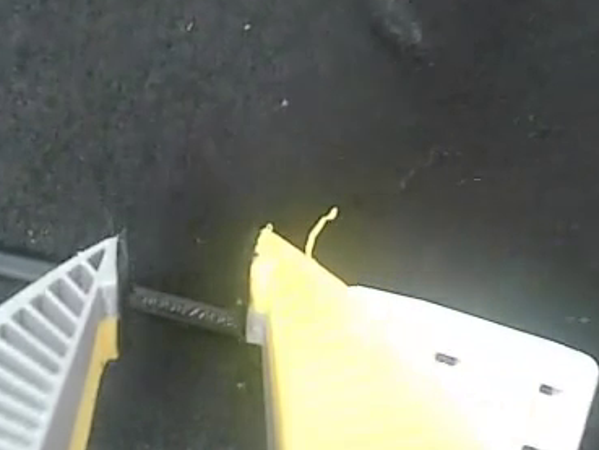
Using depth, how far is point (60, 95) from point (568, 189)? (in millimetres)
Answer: About 114 millimeters.
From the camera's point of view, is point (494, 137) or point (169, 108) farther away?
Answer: Point (494, 137).
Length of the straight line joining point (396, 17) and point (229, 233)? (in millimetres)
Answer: About 59 millimeters.
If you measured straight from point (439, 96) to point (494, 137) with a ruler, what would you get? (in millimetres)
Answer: About 16 millimeters.
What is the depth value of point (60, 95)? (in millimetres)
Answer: About 141 millimeters.
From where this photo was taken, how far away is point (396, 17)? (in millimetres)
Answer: About 162 millimeters.
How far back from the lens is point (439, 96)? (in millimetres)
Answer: About 166 millimeters.
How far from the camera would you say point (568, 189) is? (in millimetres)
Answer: About 177 millimeters.
